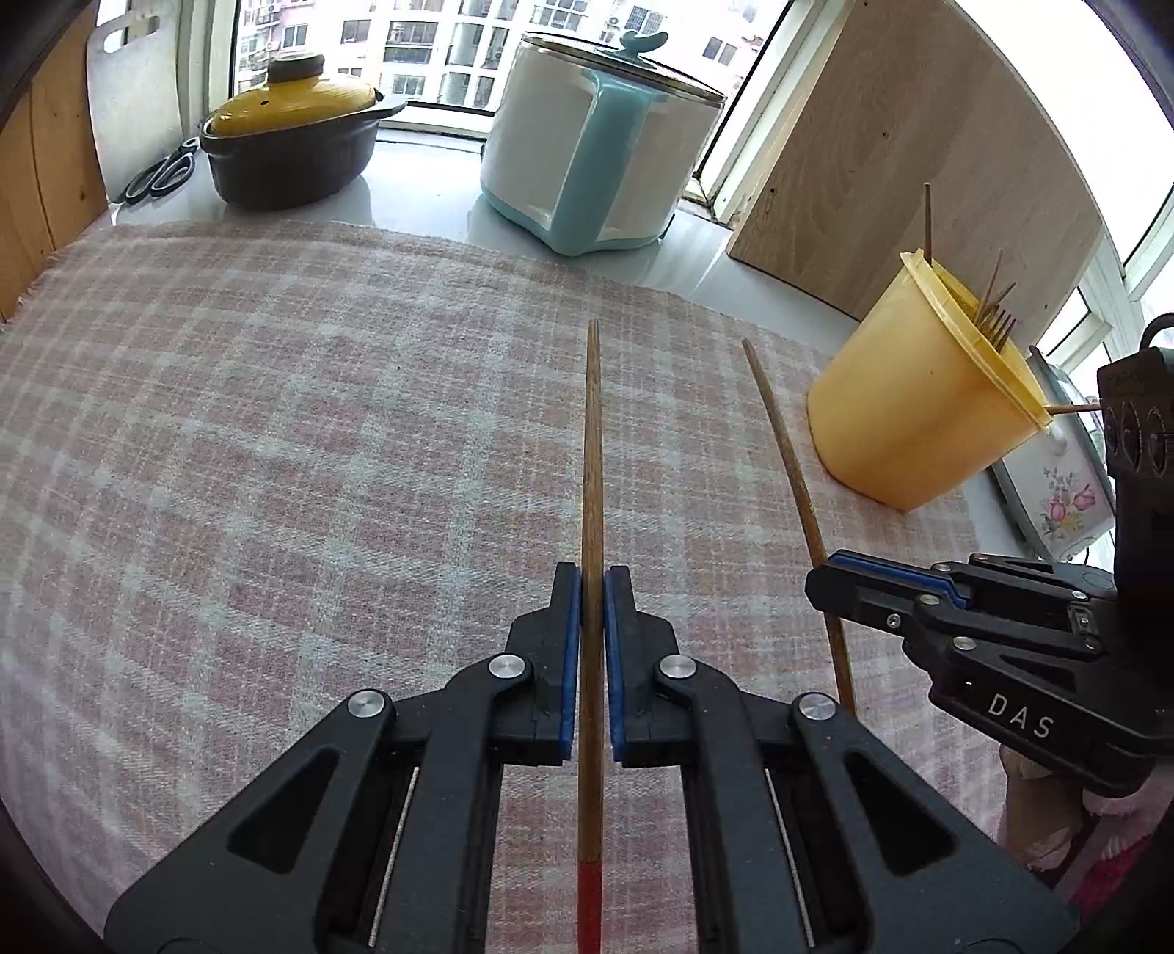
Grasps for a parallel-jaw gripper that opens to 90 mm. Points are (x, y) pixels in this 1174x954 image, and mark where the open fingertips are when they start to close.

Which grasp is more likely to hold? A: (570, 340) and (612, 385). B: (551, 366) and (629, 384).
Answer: B

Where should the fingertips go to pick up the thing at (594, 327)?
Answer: [[558, 353], [622, 370]]

